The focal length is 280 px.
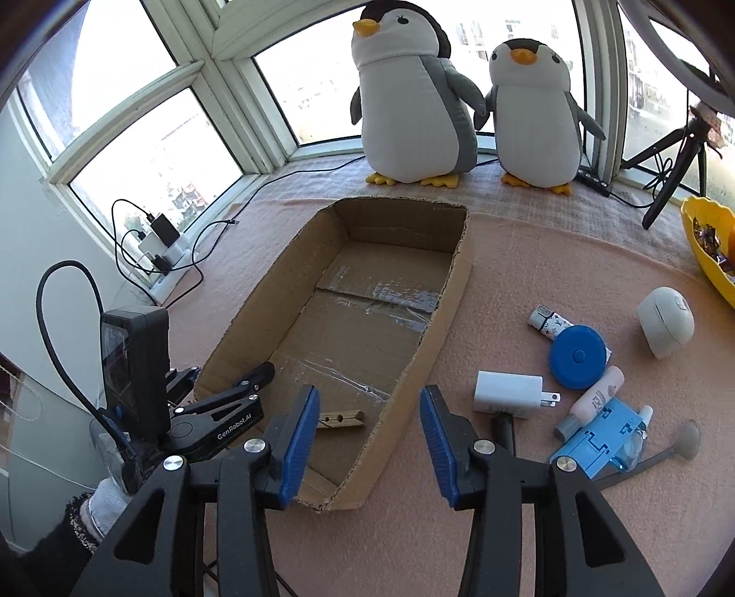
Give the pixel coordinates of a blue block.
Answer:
(602, 433)

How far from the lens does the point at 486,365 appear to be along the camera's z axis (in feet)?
0.69

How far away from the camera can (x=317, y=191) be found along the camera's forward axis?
1.531 feet

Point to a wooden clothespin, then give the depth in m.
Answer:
(342, 419), 0.208 m

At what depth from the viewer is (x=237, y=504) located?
5.2 cm

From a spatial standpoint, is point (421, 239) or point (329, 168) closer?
point (421, 239)

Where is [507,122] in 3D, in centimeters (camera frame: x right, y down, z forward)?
(17.2, -24.2, 25.8)

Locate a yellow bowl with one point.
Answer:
[702, 256]

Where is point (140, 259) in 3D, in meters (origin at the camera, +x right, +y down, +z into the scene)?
(-0.445, -0.115, 0.412)

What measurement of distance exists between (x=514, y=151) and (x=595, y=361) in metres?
0.27

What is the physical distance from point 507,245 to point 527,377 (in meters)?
0.16

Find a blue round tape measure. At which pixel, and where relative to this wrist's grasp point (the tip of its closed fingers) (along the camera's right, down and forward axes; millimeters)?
[578,354], offset (156, -9, 40)

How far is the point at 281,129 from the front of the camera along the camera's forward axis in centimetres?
54.9

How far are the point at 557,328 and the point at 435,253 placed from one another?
0.14m

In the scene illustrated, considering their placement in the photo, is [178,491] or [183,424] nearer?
[178,491]

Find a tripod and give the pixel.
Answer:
(686, 159)

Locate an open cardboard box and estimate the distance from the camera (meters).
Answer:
(455, 281), 0.205 meters

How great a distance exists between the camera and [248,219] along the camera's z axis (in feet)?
1.63

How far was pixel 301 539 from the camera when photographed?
0.17 metres

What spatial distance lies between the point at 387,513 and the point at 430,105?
0.43 metres

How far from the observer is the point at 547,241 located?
0.26 meters

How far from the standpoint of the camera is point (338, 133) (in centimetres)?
53.5

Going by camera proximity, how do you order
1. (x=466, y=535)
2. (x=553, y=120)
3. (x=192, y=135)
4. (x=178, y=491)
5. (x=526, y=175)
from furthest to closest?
(x=192, y=135), (x=526, y=175), (x=553, y=120), (x=466, y=535), (x=178, y=491)
